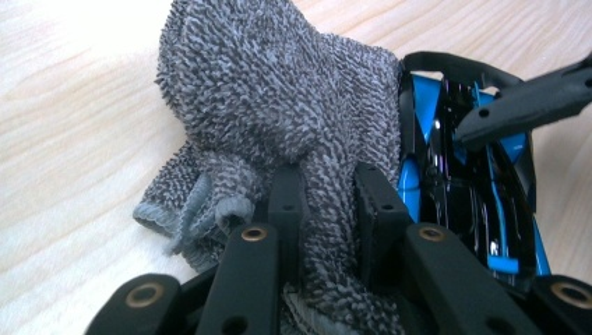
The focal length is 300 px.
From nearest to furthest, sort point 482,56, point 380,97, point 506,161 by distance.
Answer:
1. point 380,97
2. point 506,161
3. point 482,56

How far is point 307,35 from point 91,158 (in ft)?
0.31

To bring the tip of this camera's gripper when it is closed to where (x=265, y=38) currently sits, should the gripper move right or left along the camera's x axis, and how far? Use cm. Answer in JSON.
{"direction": "left", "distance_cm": 1.8}

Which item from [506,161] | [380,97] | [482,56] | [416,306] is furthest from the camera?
[482,56]

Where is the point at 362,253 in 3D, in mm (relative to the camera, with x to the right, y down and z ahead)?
(17, 22, 77)

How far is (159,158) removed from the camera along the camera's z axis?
0.12 meters

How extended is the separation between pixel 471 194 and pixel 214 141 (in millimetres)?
91

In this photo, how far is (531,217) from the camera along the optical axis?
0.368 ft

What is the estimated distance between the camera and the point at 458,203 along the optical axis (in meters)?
0.11

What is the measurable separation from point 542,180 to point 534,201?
0.06 m

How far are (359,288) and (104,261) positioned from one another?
0.09 m

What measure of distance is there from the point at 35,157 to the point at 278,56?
0.10m

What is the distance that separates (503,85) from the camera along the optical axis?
0.13 metres

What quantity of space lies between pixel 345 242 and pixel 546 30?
24.5cm

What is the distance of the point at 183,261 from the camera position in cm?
10.4

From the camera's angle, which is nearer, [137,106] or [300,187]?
[300,187]

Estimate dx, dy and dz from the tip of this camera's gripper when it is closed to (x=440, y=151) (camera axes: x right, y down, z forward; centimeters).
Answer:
(4.5, -1.4, 0.1)

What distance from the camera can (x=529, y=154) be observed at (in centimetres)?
12.7

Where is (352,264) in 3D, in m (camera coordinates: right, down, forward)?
(0.014, 0.025, 0.078)

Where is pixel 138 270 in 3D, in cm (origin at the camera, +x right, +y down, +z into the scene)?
(-5.5, 3.6, 10.6)

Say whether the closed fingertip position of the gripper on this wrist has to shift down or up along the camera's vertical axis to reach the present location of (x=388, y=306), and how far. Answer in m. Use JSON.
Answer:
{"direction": "down", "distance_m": 0.027}

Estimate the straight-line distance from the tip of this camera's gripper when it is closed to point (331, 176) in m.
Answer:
0.03

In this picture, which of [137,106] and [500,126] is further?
[137,106]

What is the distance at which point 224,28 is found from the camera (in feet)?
0.26

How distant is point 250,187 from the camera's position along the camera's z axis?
0.08 metres

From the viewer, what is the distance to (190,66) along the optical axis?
0.08 m

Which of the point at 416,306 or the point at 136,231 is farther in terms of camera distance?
the point at 136,231
